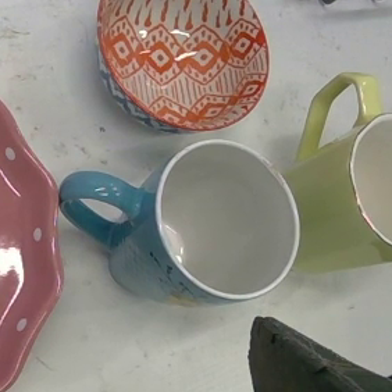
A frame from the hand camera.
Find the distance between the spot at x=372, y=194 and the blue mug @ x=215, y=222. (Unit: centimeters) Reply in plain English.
I get 10 cm.

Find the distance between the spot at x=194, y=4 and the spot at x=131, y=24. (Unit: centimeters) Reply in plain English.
I get 4 cm.

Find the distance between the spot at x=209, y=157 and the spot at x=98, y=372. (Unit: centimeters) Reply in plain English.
I get 15 cm.

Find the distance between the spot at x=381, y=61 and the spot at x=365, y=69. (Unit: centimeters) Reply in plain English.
I get 2 cm.

